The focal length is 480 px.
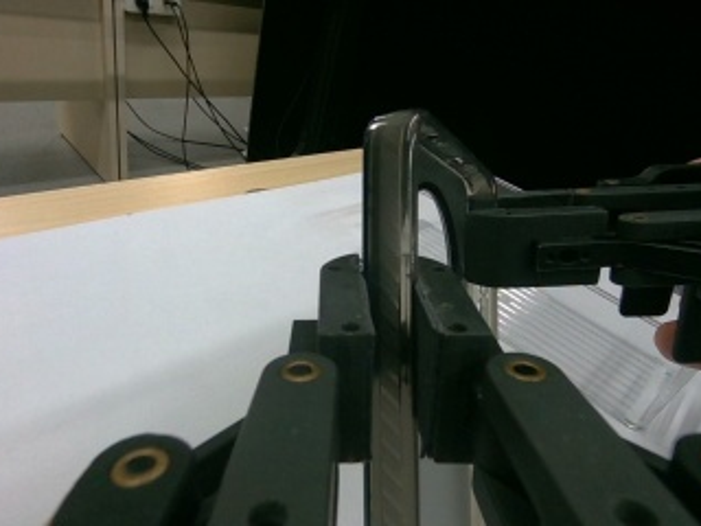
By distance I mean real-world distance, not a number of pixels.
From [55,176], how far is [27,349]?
5.604 feet

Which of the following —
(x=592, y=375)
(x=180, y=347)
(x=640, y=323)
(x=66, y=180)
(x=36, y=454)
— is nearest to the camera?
(x=36, y=454)

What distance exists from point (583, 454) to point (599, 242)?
0.347ft

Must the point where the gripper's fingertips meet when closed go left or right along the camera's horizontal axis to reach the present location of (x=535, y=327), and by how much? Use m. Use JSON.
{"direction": "right", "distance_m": 0.134}

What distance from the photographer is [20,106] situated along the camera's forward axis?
2.080 m

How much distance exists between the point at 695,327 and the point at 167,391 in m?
0.235

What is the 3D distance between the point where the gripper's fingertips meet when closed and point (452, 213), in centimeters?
3.6

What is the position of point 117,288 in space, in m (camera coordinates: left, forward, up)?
(0.153, 0.308, -0.017)

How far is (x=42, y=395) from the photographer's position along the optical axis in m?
0.233

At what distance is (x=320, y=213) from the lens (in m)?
0.454

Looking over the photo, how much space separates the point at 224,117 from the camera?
1972 millimetres

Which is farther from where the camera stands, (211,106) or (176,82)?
(211,106)

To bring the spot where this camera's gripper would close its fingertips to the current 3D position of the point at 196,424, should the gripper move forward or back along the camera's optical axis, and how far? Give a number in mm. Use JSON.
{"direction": "forward", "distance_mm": 126}

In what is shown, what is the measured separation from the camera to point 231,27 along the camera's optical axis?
160.8 centimetres

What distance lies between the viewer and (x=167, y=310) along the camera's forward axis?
0.993ft

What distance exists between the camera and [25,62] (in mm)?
1317

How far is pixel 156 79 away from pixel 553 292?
154.2 centimetres

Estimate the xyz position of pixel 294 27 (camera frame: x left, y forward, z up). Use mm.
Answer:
(166, 1408, 701)

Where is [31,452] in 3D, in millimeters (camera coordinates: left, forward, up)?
(142, 209, -85)

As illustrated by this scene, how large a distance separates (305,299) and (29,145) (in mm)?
1970

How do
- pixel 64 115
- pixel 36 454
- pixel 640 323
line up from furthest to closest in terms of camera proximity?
pixel 64 115 > pixel 640 323 > pixel 36 454

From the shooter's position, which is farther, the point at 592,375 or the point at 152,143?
the point at 152,143

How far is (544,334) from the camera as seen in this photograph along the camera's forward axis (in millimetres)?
361

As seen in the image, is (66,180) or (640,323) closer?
(640,323)

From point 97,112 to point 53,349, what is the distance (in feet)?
5.269

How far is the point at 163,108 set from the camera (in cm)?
205.8

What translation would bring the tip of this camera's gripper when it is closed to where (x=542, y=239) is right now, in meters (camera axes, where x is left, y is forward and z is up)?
(-0.047, 0.022, 0.014)
